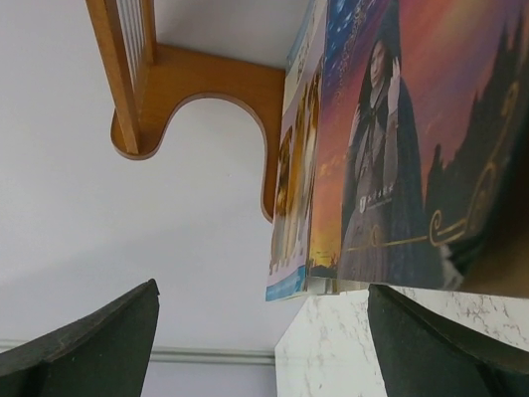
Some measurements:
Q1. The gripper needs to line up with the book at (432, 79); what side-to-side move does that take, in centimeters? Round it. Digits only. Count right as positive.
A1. +5

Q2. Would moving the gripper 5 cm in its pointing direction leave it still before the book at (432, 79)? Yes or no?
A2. No.

